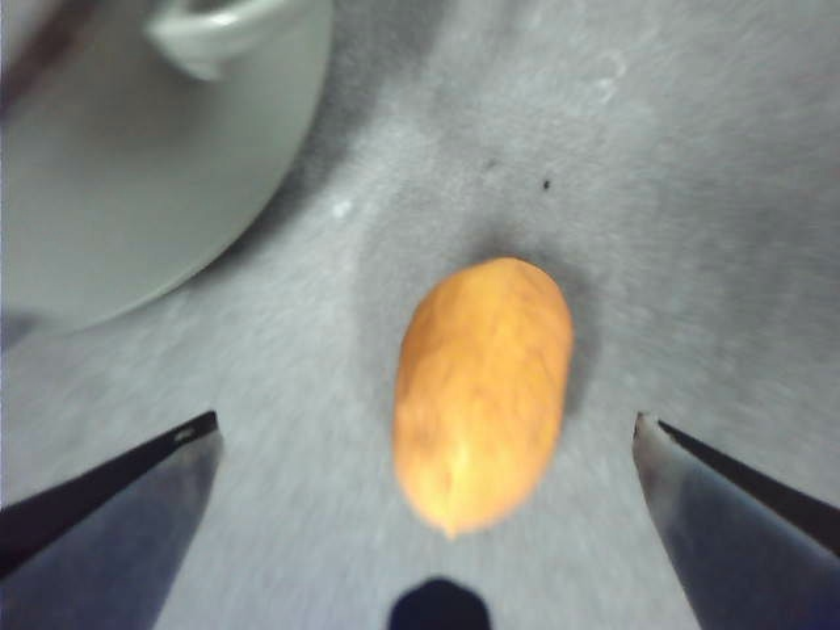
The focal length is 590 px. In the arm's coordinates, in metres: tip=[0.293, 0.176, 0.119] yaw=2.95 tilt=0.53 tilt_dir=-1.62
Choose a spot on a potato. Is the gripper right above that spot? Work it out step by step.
Potato: at (484, 391)
Where the gripper would land: (441, 421)
Gap right in the image ≈ 0.013 m
Gap up in the image ≈ 0.010 m
Image right, in the arm's axes = (cos(yaw), sin(yaw)) = (cos(2.95), sin(2.95)) = (-0.982, 0.190)
Image up, in the arm's axes = (-sin(yaw), cos(yaw)) = (-0.190, -0.982)
Move = gap right × image right + gap up × image up = 0.013 × (-0.982, 0.190) + 0.010 × (-0.190, -0.982) = (-0.015, -0.007) m
New position = tip + move = (0.293, 0.176) + (-0.015, -0.007) = (0.278, 0.169) m
Length of the move = √((-0.015)² + (-0.007)²) = 0.017 m
Lined up (within 0.02 m)? 0.017 < 0.02, so yes
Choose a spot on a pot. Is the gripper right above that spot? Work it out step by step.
Pot: at (159, 158)
Where the gripper would land: (441, 421)
Gap right in the image ≈ -0.076 m
Gap up in the image ≈ 0.071 m
Image right, in the arm's axes = (cos(yaw), sin(yaw)) = (cos(2.95), sin(2.95)) = (-0.982, 0.190)
Image up, in the arm's axes = (-sin(yaw), cos(yaw)) = (-0.190, -0.982)
Move = gap right × image right + gap up × image up = -0.076 × (-0.982, 0.190) + 0.071 × (-0.190, -0.982) = (0.061, -0.084) m
New position = tip + move = (0.293, 0.176) + (0.061, -0.084) = (0.354, 0.092) m
Length of the move = √(0.061² + (-0.084)²) = 0.104 m
Lined up (within 0.02 m)? 0.104 ≥ 0.02, so no
